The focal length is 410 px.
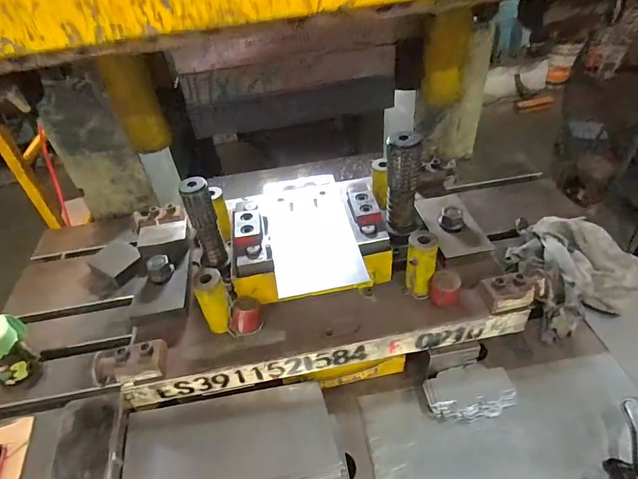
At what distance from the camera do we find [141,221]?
78.2 centimetres

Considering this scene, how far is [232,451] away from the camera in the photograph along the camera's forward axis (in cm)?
55.6

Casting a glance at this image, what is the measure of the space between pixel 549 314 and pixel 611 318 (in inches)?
4.01

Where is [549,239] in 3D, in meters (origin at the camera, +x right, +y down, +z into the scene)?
(0.443, 0.000, 0.796)

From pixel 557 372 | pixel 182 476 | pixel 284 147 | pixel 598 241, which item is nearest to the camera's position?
pixel 182 476

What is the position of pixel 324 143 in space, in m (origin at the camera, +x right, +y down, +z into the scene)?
(0.031, -0.517, 2.236)

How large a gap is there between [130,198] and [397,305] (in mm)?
775

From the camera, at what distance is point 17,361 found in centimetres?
69.1

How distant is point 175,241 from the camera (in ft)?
2.336

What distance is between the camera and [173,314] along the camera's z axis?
659mm

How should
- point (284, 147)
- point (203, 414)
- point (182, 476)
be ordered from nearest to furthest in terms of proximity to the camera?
point (182, 476) < point (203, 414) < point (284, 147)

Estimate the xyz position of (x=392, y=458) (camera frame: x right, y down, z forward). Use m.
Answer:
(0.103, 0.307, 0.581)

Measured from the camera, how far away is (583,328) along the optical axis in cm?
71.0

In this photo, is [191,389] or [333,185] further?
[333,185]

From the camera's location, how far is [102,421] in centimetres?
52.0

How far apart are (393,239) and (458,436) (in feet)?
0.991

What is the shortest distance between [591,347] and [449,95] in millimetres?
531

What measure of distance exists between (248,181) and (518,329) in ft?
3.850

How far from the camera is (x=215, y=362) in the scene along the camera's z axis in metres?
0.578

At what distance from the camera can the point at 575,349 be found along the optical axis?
0.699 m

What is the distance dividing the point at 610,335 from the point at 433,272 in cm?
36.1

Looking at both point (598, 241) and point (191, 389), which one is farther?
point (598, 241)
